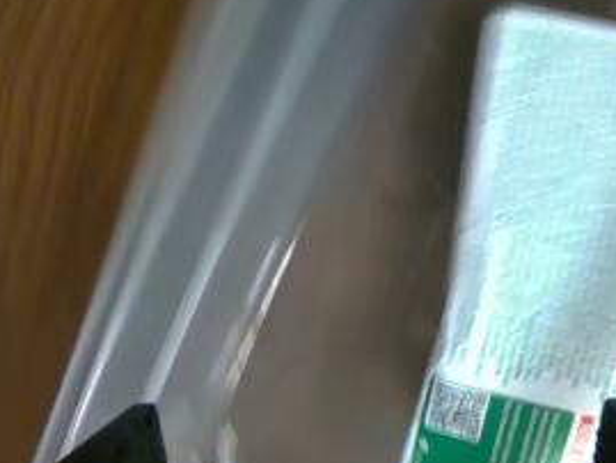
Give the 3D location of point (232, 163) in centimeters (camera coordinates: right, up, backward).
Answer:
(-2.0, 1.9, -21.0)

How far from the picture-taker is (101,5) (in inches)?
8.11

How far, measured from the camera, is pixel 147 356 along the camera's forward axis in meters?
0.239

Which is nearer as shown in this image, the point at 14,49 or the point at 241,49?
the point at 241,49

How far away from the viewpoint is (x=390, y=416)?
0.221 metres

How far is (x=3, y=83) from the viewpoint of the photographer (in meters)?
0.223

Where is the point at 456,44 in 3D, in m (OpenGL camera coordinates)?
(0.037, 0.047, -0.181)

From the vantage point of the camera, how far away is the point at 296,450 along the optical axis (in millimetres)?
235

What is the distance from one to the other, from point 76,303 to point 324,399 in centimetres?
8.3

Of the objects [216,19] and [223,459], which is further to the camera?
[223,459]

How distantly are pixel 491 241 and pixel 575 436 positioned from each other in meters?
0.050

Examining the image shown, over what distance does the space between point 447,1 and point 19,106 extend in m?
0.128

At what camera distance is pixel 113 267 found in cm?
23.3

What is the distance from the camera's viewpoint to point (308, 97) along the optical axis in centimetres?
19.6

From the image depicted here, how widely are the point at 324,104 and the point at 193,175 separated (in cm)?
4.4

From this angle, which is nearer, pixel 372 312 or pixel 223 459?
pixel 372 312

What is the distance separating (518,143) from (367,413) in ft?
0.338

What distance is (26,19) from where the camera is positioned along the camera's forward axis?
21.4 cm

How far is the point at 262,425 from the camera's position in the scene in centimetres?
23.5

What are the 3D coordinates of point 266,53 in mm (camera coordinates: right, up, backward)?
(-10, 47, -196)

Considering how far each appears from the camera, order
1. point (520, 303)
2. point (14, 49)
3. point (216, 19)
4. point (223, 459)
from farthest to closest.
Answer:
point (223, 459)
point (14, 49)
point (216, 19)
point (520, 303)

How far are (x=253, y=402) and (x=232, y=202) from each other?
0.208ft

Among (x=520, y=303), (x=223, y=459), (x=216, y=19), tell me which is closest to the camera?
(x=520, y=303)
